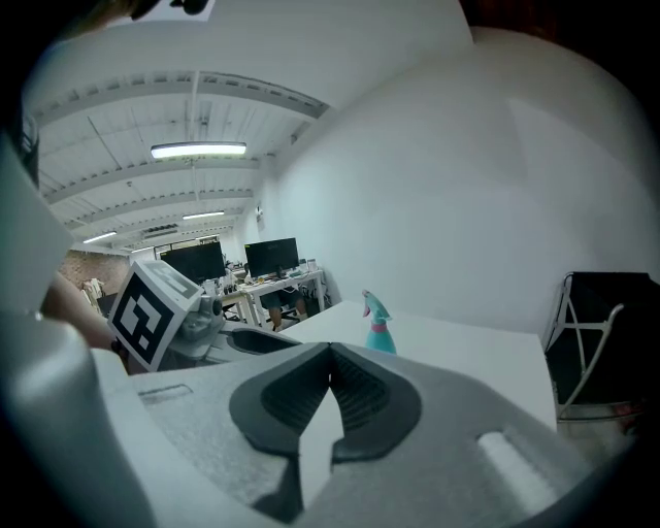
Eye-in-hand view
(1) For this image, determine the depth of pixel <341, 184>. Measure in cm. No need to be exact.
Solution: 149 cm
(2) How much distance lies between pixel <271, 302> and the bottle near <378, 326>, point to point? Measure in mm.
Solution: 1734 mm
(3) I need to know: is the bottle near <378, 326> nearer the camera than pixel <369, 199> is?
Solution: Yes
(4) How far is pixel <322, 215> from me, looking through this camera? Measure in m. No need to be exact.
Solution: 1.81 m
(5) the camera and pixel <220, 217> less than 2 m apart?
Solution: No
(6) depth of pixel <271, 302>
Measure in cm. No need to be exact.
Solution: 177 cm
